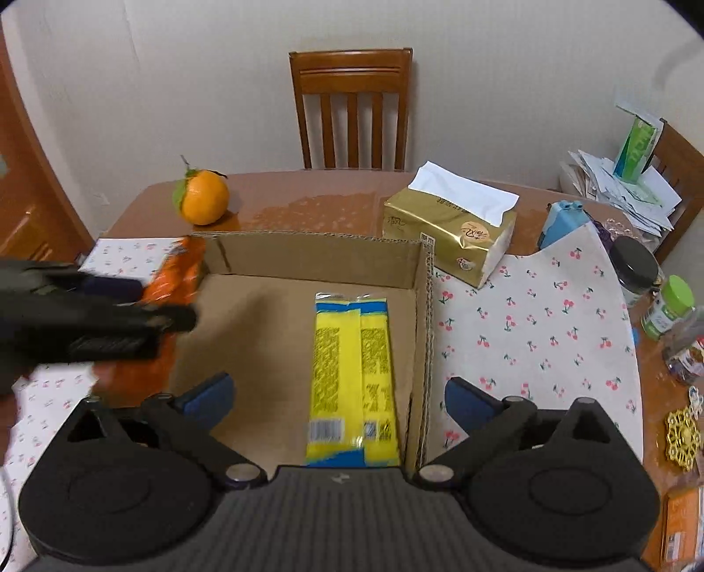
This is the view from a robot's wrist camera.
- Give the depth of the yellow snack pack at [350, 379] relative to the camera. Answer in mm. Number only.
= 255
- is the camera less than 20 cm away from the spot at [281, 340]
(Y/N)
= N
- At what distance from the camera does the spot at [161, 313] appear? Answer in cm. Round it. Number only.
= 14
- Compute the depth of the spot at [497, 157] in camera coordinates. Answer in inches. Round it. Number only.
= 41
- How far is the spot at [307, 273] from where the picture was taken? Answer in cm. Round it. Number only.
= 35
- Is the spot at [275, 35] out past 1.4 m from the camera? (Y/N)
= N
